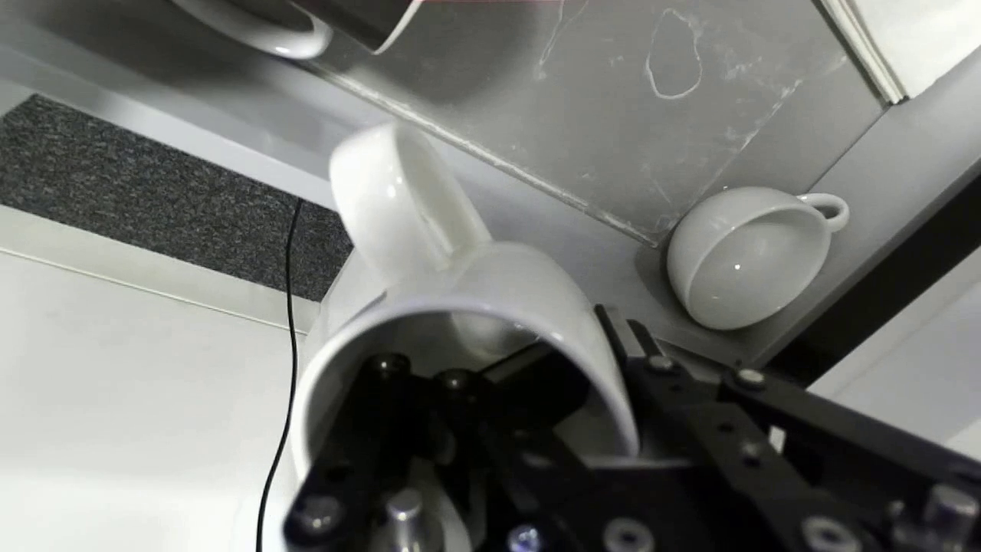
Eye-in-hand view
The pale cup at (750,260) — depth in centimetres? A rough figure will do.
Looks like 37 cm.
Test: the pale cup at (750,260) width greater than 20 cm? (Y/N)
N
